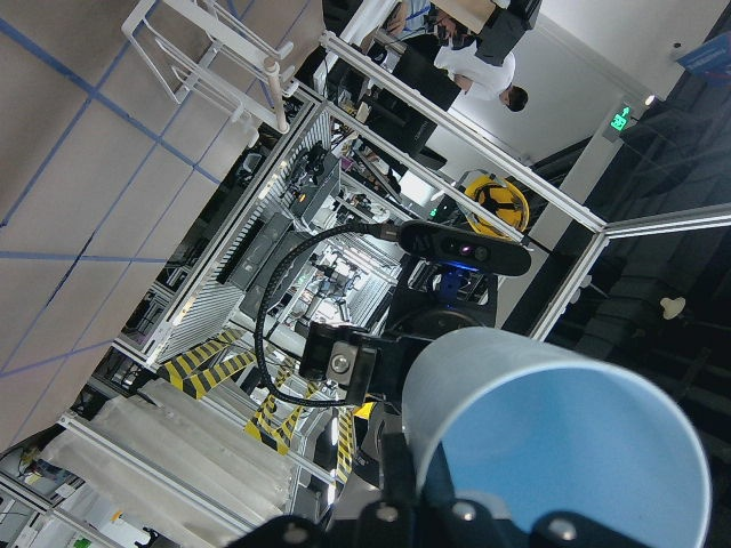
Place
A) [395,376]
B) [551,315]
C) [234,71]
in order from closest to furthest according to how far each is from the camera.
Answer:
1. [395,376]
2. [234,71]
3. [551,315]

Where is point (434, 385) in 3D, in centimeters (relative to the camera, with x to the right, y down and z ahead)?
(2.0, 3.3, 15.8)

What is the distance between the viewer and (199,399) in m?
1.973

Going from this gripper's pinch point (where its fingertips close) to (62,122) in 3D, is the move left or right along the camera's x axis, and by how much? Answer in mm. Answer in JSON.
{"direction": "left", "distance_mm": 381}

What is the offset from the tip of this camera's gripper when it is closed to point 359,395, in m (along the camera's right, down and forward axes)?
(-0.017, -0.001, 0.089)

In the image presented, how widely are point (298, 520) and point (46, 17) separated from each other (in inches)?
23.14

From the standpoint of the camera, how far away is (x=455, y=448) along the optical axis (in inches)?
8.43

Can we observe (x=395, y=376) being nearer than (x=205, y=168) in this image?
Yes

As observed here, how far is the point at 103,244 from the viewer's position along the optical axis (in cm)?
94.7

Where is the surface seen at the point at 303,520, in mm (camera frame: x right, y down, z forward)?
(-13, 50, 109)

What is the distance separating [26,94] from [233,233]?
1.302m

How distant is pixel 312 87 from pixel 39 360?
1.335 meters

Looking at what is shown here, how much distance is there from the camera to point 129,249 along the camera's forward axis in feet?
3.514

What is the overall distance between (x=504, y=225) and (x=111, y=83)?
1483 millimetres

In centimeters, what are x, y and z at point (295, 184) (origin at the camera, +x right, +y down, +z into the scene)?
(-30.4, -38.1, 219.8)

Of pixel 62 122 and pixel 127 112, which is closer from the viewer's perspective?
pixel 62 122

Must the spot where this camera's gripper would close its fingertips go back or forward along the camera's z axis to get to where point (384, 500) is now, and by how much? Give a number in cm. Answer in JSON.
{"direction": "back", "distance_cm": 4.3}

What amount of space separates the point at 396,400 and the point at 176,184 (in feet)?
3.147

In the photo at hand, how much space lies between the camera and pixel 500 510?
0.182m

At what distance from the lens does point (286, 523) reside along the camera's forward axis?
10.6 cm

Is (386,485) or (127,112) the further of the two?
(127,112)

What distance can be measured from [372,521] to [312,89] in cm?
195.3

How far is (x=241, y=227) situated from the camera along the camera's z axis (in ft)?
6.160

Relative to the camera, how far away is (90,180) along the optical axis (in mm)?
777

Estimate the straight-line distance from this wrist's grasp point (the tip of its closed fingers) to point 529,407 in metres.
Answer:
0.070

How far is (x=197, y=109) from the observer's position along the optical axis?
0.957m

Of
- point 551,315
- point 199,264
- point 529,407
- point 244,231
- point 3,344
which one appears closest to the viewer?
point 529,407
